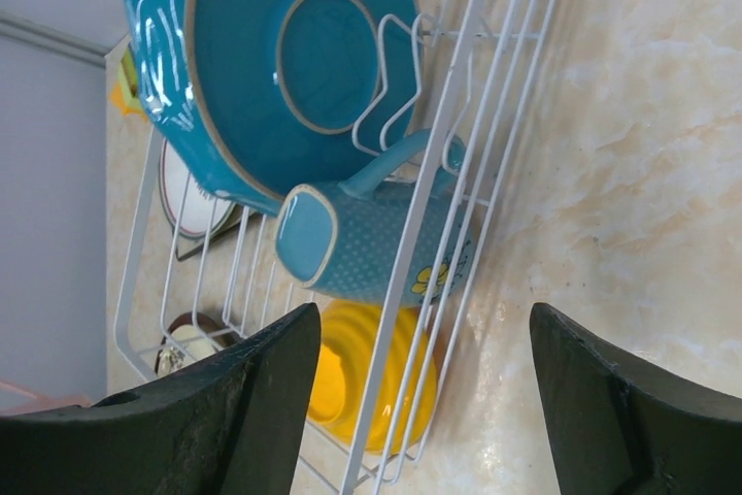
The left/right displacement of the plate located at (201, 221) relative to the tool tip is 0.264 m left.
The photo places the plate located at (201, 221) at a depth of 0.504 m.
